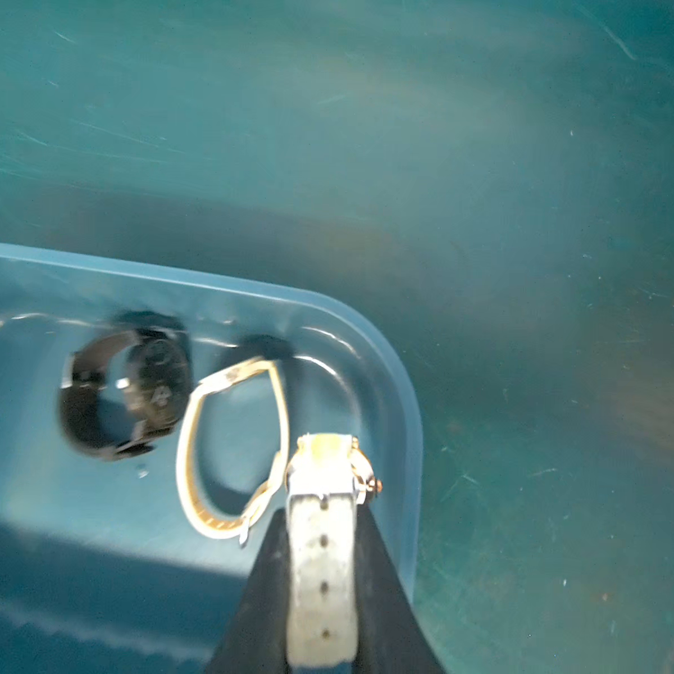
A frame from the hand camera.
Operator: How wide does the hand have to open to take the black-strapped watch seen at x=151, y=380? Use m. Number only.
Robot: 0.061
